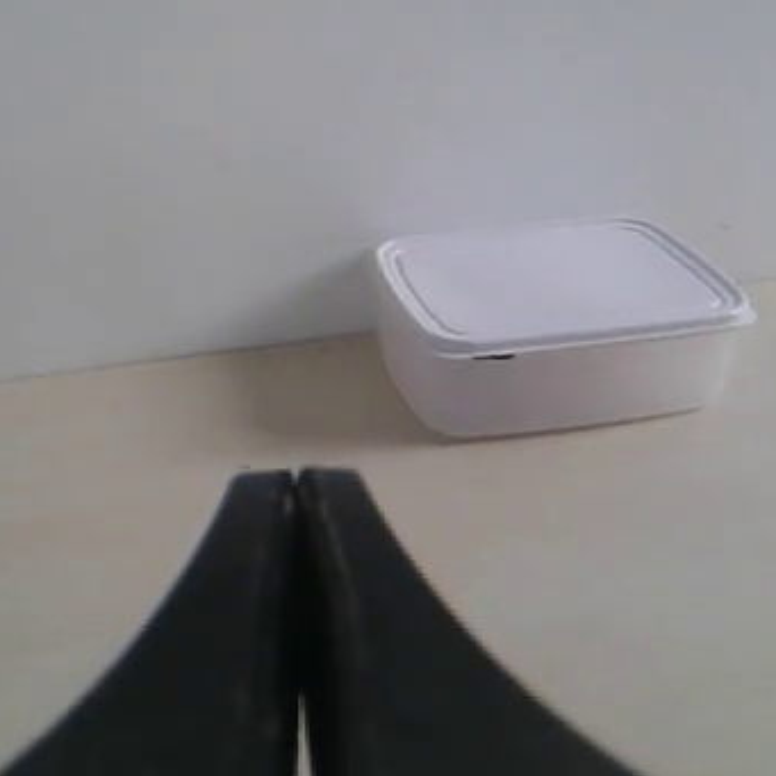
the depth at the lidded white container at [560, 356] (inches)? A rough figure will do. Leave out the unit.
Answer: 22
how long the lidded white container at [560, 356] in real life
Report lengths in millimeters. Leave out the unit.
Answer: 194
